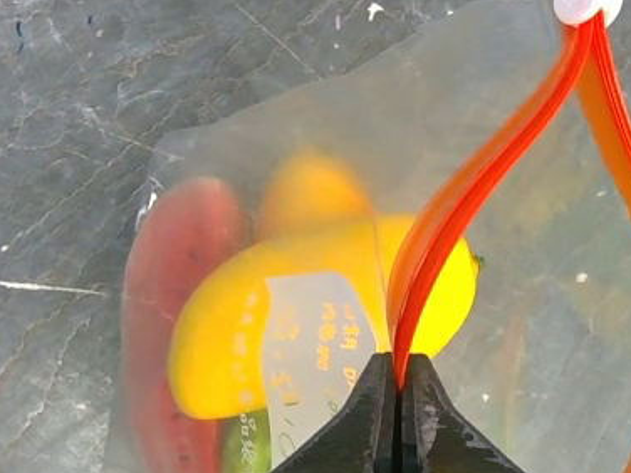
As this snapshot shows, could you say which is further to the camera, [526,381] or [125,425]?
[526,381]

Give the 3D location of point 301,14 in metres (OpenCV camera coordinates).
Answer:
(-0.007, -0.119, 0.363)

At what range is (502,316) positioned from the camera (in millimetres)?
379

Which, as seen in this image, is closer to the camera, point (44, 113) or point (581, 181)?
point (44, 113)

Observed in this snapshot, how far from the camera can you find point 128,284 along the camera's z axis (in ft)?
1.121

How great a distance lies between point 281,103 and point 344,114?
0.035m

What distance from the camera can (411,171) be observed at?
1.221 ft

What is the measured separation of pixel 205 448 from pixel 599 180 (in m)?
0.280

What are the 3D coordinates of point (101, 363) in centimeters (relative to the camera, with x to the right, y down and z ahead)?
(-10.5, 6.3, 33.8)

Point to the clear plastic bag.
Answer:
[318, 94]

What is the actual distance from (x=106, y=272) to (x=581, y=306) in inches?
10.77

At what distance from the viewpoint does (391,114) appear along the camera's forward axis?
1.217ft

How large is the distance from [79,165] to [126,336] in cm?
8.7

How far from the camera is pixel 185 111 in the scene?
1.150 feet

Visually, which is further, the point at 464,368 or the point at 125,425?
the point at 464,368

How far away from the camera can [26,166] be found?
0.336 meters

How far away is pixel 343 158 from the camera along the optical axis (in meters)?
0.365

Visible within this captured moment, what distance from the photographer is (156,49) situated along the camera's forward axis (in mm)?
349
